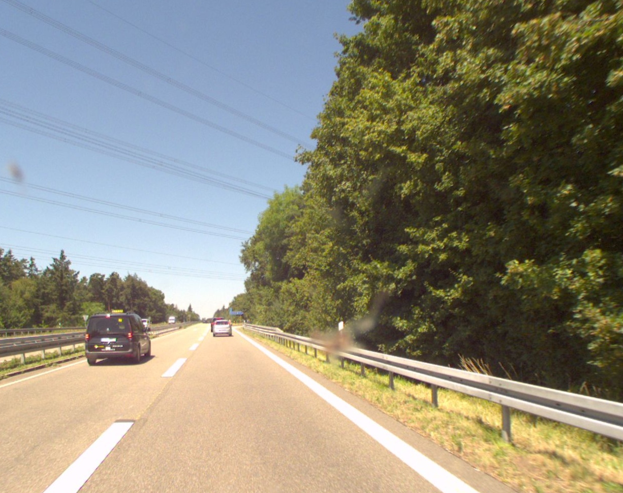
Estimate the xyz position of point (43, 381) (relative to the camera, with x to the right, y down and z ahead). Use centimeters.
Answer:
(-708, 347, 1167)

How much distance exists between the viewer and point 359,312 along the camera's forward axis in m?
14.0

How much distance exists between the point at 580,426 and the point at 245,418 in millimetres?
4276

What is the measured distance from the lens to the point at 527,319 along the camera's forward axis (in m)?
9.92

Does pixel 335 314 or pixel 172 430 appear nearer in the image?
pixel 172 430

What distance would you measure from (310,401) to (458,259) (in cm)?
443

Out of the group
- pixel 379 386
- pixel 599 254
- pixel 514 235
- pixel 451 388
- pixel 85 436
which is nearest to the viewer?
pixel 85 436

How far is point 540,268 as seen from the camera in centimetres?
837

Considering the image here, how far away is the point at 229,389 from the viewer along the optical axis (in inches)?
413

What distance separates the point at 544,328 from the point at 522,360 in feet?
2.97

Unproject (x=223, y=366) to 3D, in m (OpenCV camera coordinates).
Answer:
(-3.05, 4.02, 16.29)

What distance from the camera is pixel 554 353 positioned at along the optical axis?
9502 mm

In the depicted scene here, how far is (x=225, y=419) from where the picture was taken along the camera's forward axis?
7.21 meters

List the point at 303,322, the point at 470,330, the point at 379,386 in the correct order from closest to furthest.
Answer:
the point at 379,386 → the point at 470,330 → the point at 303,322

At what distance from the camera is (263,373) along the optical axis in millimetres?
14026

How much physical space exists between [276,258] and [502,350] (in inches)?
1565

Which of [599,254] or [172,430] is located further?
[599,254]

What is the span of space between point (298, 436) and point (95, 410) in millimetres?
3876

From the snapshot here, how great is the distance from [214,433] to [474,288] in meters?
6.25

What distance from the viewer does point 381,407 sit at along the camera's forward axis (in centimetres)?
837

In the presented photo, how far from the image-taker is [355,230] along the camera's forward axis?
15061 mm

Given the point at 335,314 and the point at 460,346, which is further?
the point at 335,314

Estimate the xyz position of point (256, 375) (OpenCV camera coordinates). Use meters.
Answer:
(-1.57, 3.55, 13.48)
